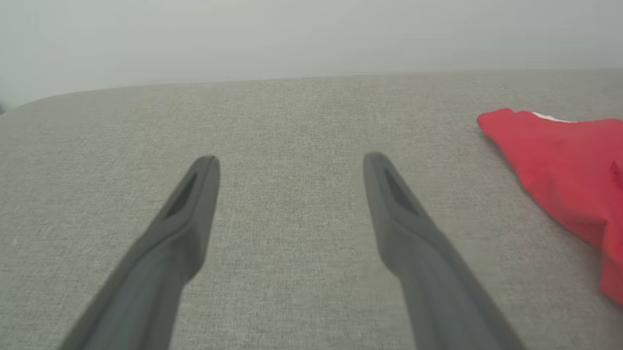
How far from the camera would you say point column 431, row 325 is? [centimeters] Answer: 6.6 cm or so.
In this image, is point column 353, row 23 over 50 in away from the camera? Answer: No.
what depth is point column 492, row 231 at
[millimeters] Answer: Its depth is about 223 mm.
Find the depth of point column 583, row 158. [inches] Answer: Approximately 9.2 in.
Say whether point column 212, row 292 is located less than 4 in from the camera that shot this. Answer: No.
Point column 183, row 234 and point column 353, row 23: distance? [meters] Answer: Looks like 0.565 m.
